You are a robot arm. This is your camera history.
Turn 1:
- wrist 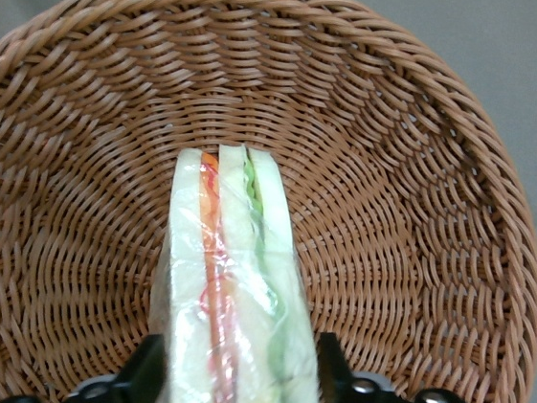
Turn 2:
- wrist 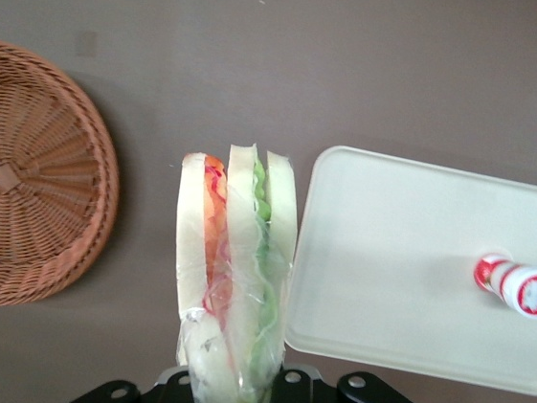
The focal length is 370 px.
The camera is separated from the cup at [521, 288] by 39.0 cm.
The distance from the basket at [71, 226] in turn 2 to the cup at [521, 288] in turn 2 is 51.6 cm.
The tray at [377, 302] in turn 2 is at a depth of 47.4 cm.
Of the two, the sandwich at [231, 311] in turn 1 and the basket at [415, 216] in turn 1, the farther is the basket.
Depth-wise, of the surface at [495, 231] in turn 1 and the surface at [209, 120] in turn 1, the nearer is the surface at [495, 231] in turn 1.
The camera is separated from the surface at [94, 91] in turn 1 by 18.3 cm.
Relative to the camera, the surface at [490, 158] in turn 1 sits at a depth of 16.8 cm.
